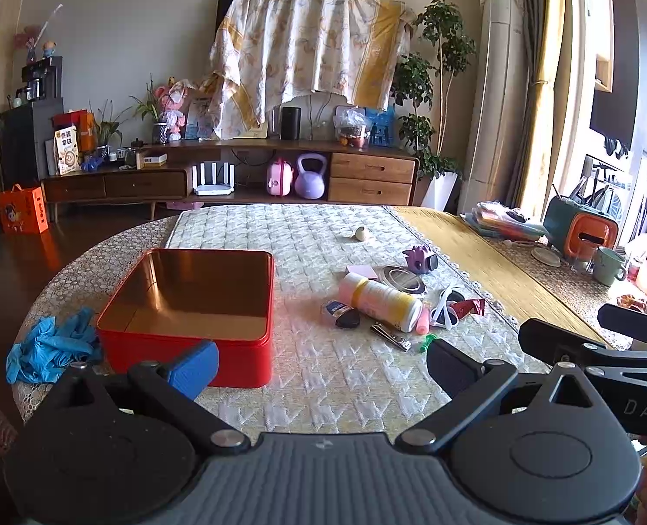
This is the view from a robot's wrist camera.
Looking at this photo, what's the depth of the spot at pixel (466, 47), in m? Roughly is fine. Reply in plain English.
It's roughly 1.6 m from the lens.
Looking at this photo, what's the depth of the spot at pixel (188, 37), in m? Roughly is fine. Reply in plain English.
It's roughly 1.6 m from the lens.
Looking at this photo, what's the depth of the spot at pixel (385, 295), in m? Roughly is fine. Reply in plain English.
It's roughly 0.4 m from the lens.
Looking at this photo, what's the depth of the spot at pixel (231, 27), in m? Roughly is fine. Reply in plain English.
It's roughly 1.5 m from the lens.
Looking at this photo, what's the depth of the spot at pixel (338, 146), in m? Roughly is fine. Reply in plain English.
It's roughly 1.9 m from the lens.
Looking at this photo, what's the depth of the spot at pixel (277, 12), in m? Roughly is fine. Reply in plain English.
It's roughly 1.5 m from the lens.
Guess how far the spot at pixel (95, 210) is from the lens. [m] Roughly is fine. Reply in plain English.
1.9 m from the camera.
